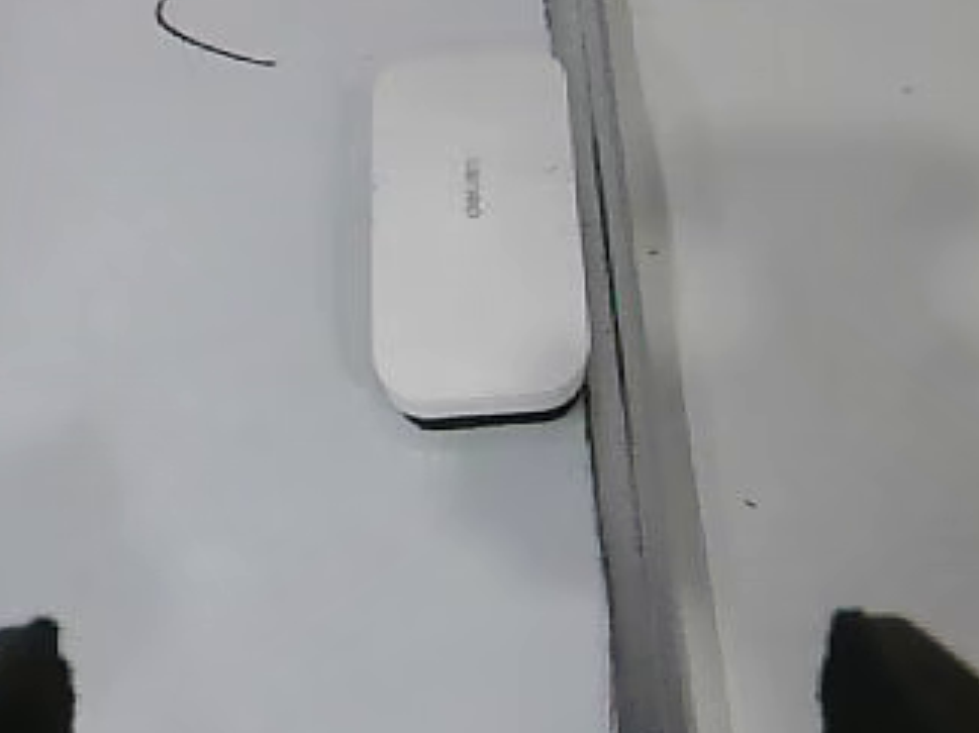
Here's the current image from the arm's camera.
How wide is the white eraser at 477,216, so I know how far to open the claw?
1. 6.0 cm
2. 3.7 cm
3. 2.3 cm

1

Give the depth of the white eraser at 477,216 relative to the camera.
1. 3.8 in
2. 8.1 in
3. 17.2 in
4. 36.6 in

3

